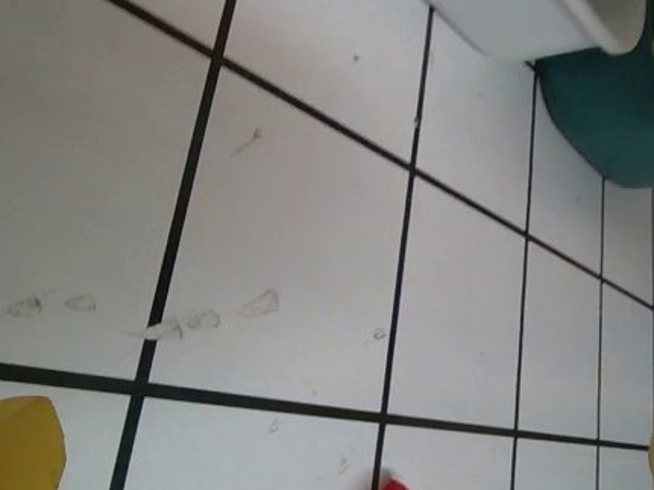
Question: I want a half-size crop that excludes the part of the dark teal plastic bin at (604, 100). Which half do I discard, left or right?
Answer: Right.

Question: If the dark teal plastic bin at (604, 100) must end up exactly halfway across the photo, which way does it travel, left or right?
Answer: Left.

